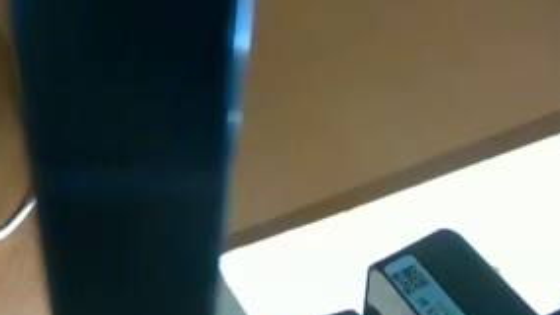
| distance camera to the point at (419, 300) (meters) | 0.155 |
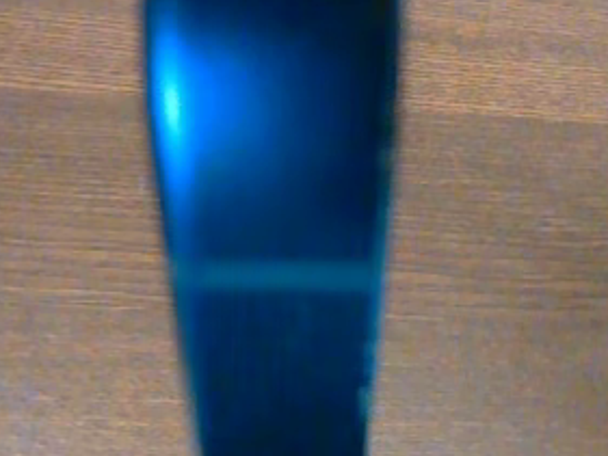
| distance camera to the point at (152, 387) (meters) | 0.344 |
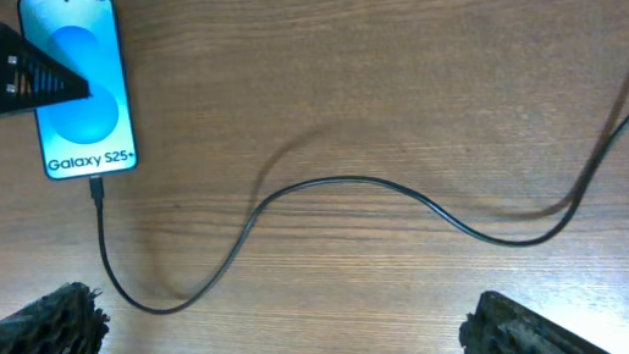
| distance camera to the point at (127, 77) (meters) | 0.347 |
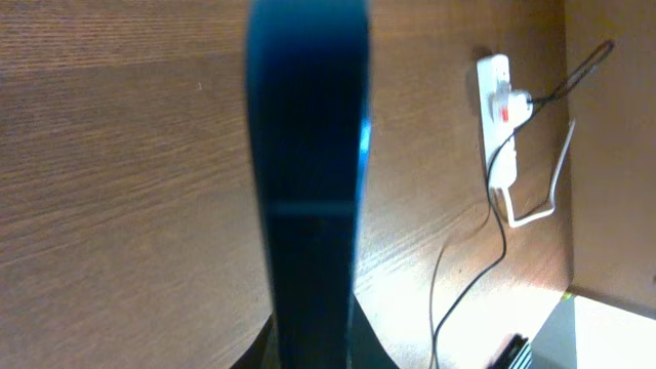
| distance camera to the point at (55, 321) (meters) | 0.212 |
